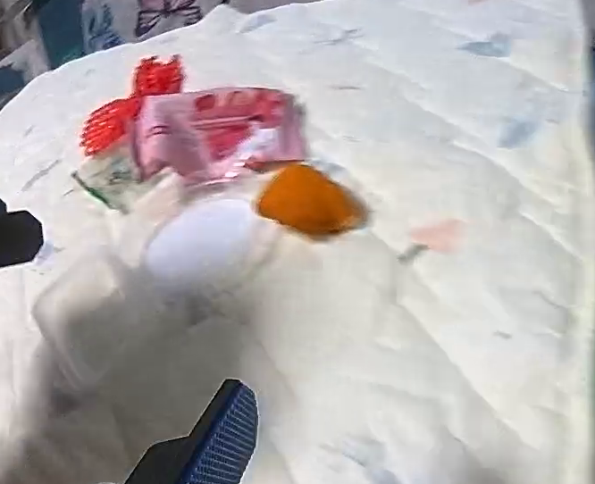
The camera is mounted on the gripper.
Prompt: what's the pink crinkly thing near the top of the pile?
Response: a plastic packet or wrapper

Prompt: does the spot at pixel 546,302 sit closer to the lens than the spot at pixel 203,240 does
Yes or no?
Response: yes

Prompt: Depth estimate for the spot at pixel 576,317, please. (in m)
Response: 0.197 m

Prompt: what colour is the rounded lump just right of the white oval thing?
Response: orange

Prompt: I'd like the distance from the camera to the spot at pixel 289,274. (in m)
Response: 0.273 m

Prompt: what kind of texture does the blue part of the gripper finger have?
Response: small raised bumps in a grid

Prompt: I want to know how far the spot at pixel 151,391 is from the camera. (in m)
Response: 0.250 m

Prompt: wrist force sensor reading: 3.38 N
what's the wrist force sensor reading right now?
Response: the wrist force sensor reads 3.38 N.

